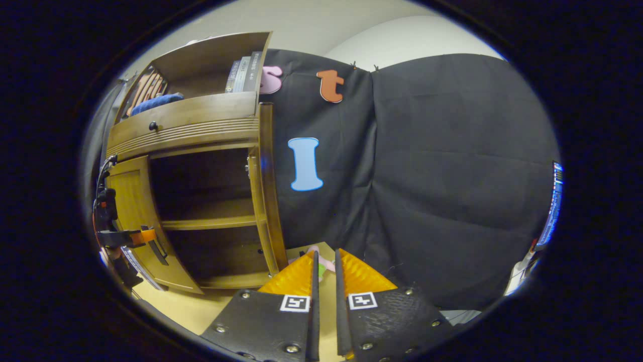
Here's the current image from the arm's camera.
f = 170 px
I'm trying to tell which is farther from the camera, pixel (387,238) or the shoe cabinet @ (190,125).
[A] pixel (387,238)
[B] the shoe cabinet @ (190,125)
A
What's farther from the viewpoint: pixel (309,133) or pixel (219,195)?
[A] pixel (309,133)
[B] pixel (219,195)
A
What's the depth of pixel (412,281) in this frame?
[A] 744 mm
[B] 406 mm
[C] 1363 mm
A
